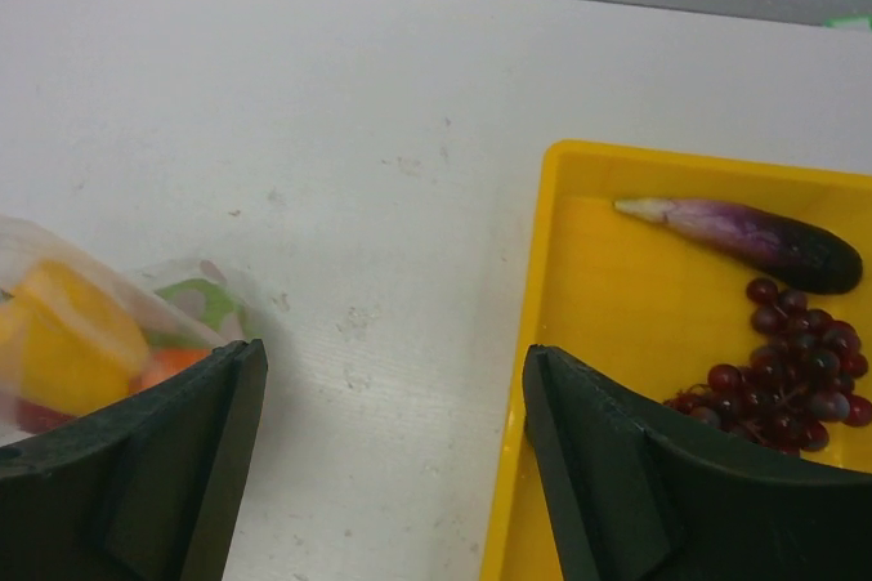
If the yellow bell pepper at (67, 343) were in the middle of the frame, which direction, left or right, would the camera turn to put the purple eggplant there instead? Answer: right
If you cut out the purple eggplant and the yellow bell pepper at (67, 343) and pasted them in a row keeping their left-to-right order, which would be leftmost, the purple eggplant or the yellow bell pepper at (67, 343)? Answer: the yellow bell pepper
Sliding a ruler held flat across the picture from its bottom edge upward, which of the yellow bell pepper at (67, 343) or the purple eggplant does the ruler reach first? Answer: the yellow bell pepper
